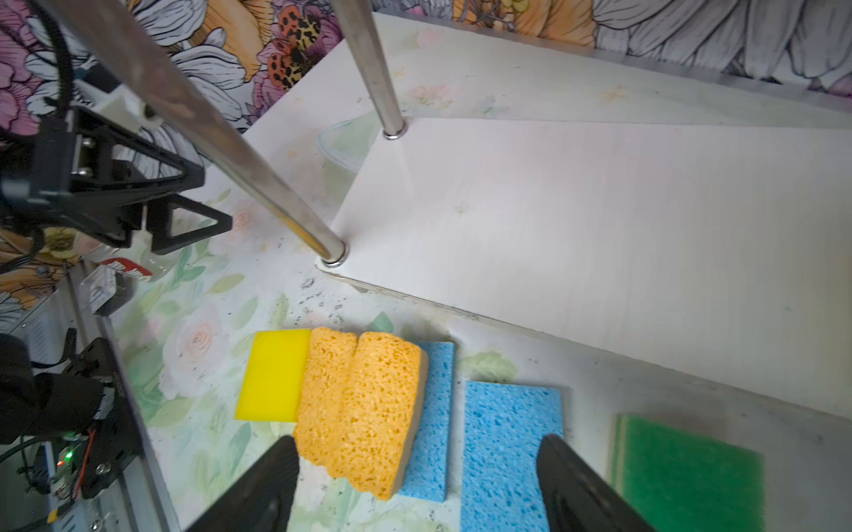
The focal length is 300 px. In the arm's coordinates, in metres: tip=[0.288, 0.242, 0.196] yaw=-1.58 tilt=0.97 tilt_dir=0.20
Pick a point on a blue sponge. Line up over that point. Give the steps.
Blue sponge: pixel (424, 484)
Where the gripper would land: (474, 447)
Gap right in the picture ≈ -0.042 m
Gap up in the picture ≈ -0.024 m
Picture right, in the arm's axes = (cos(yaw), sin(yaw)) = (cos(-1.58), sin(-1.58)) = (-0.009, -1.000)
Picture up, in the arm's axes = (-sin(yaw), cos(yaw)) = (1.000, -0.009)
Move = gap right × picture right + gap up × picture up = -0.042 × (-0.009, -1.000) + (-0.024) × (1.000, -0.009) = (-0.024, 0.042) m
Target = tip + move = (0.288, 0.242) + (-0.024, 0.042) = (0.264, 0.284) m
Distance to move = √((-0.024)² + 0.042²) = 0.048 m
Lined up to begin with (within 0.02 m)? 0.048 ≥ 0.02, so no
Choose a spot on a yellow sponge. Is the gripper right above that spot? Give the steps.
Yellow sponge: pixel (270, 392)
Where the gripper would land: (474, 447)
Gap right in the picture ≈ -0.192 m
Gap up in the picture ≈ 0.046 m
Picture right, in the arm's axes = (cos(yaw), sin(yaw)) = (cos(-1.58), sin(-1.58)) = (-0.009, -1.000)
Picture up, in the arm's axes = (-sin(yaw), cos(yaw)) = (1.000, -0.009)
Move = gap right × picture right + gap up × picture up = -0.192 × (-0.009, -1.000) + 0.046 × (1.000, -0.009) = (0.048, 0.192) m
Target = tip + move = (0.288, 0.242) + (0.048, 0.192) = (0.336, 0.434) m
Distance to move = √(0.048² + 0.192²) = 0.198 m
Lined up (within 0.02 m)? 0.198 ≥ 0.02, so no
